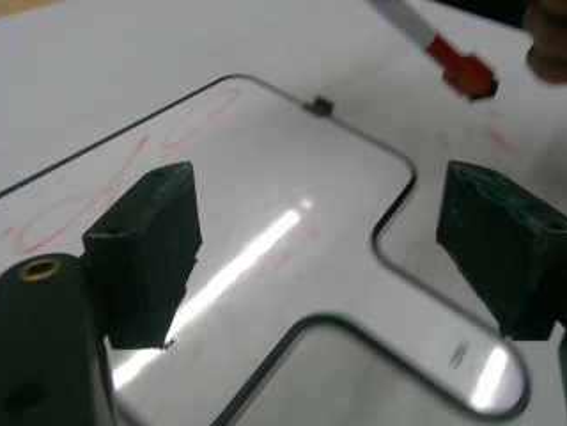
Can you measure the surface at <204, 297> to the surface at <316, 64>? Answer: 23.3 centimeters
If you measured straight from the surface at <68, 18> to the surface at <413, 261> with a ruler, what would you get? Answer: 34.3 centimeters
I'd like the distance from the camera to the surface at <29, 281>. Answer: 7.1 centimeters
